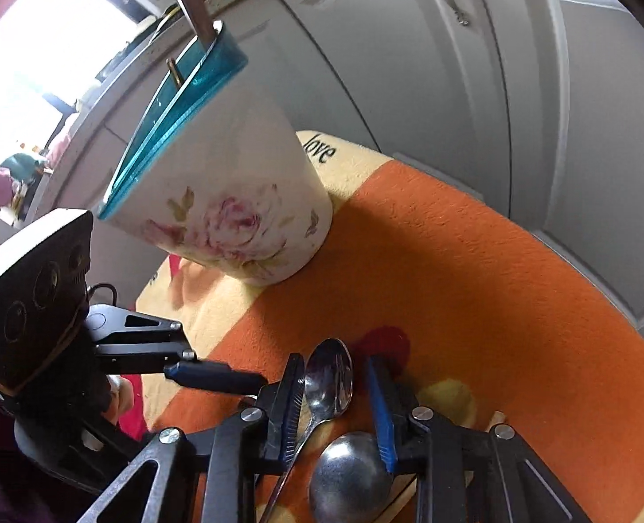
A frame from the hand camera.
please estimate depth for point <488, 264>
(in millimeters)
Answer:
About 113 millimeters
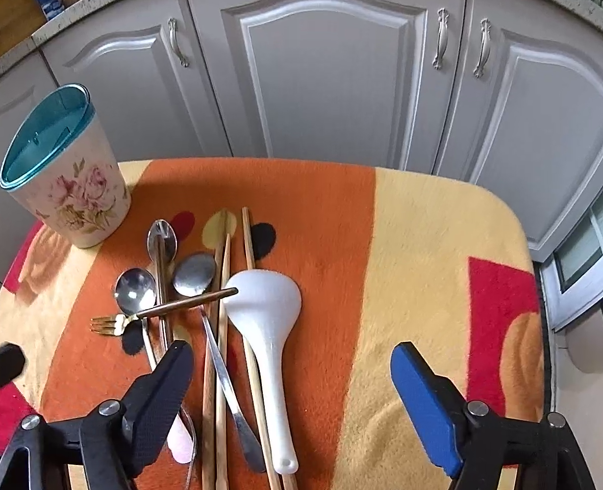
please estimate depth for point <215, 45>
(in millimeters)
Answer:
About 439 millimeters
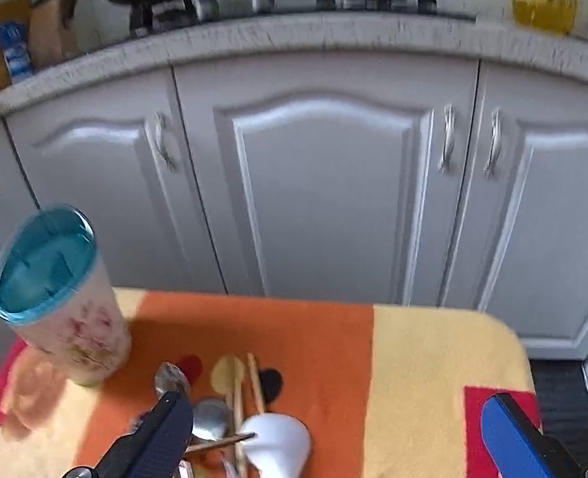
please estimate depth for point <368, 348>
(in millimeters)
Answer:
About 337 millimeters
